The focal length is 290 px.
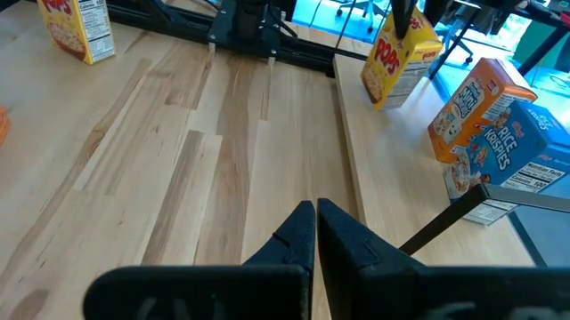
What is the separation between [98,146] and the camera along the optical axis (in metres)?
0.324

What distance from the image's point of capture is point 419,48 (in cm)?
34.8

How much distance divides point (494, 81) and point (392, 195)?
0.568 ft

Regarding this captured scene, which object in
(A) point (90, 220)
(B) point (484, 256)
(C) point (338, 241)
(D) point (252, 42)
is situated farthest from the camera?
(D) point (252, 42)

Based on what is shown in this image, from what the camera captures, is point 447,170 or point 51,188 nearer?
point 51,188

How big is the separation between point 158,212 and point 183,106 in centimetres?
17.1

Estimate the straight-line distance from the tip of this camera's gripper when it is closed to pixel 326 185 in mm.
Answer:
268

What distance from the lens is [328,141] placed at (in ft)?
1.418

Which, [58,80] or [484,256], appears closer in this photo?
[484,256]

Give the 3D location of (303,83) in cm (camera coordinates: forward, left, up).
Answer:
(51.8, -2.5, 13.9)

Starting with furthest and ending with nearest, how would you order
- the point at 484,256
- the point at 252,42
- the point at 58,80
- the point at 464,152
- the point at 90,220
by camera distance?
1. the point at 252,42
2. the point at 58,80
3. the point at 464,152
4. the point at 484,256
5. the point at 90,220

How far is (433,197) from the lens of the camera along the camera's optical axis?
13.52 inches

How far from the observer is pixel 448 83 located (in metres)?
2.840

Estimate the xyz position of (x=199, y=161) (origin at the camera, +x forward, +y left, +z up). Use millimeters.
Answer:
(348, 109, -1)

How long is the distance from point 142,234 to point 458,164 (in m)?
0.361

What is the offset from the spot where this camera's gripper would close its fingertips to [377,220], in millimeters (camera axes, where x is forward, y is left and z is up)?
(191, -81, -45)

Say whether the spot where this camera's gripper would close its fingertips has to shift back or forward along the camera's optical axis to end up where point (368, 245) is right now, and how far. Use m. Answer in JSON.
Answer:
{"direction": "back", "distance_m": 0.041}

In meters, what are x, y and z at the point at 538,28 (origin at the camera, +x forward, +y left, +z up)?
(3.018, -2.627, 1.392)

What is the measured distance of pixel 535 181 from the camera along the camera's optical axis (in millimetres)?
274

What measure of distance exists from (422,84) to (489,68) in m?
0.203

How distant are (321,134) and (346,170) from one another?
7.1cm

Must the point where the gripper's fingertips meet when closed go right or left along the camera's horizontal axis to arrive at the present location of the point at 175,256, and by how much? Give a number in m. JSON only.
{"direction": "left", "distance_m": 0.117}

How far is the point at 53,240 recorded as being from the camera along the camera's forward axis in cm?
25.0

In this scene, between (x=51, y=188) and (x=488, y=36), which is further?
(x=488, y=36)

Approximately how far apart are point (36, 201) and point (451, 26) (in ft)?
12.301

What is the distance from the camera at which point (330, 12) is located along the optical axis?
2.960 metres

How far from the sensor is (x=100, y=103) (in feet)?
1.201
